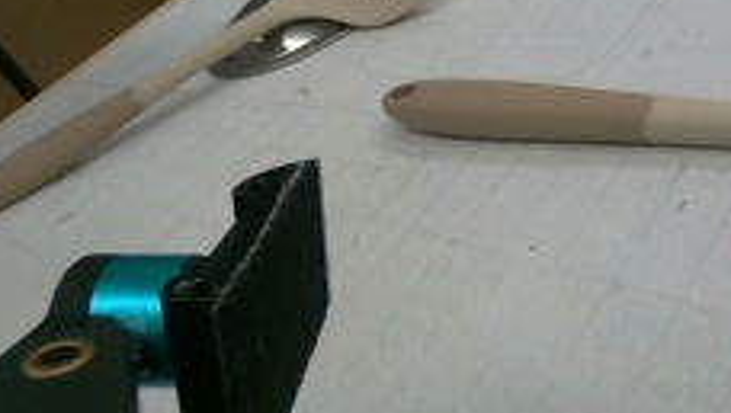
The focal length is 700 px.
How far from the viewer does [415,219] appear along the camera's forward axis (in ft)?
0.79

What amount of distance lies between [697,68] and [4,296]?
0.32m

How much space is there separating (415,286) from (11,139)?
42.7cm

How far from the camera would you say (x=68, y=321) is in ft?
0.27

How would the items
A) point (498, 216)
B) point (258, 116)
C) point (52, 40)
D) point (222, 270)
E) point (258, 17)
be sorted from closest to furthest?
point (222, 270)
point (498, 216)
point (258, 116)
point (258, 17)
point (52, 40)

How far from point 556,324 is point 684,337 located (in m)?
0.03

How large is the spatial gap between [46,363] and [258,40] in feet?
1.23

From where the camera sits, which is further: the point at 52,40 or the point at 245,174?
the point at 52,40

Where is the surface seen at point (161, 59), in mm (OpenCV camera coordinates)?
(-144, -107, 523)

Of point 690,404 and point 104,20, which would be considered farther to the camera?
point 104,20

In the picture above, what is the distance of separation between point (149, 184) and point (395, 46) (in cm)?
14.1

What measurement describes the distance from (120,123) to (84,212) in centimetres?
6.6

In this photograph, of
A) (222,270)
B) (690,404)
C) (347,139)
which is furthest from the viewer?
(347,139)

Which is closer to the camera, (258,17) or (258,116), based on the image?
(258,116)

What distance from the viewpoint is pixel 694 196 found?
18.7 centimetres

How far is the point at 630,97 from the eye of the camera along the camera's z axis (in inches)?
8.18

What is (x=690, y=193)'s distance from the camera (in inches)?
7.40

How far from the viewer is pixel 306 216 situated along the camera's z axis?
10.1cm

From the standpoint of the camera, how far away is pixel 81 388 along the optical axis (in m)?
0.07

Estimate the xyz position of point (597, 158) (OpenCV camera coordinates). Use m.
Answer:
(0.076, -0.016, 0.218)

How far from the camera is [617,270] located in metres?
0.18

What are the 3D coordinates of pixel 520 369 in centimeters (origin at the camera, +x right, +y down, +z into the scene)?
(4.0, 4.2, 17.5)

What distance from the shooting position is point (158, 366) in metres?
0.08
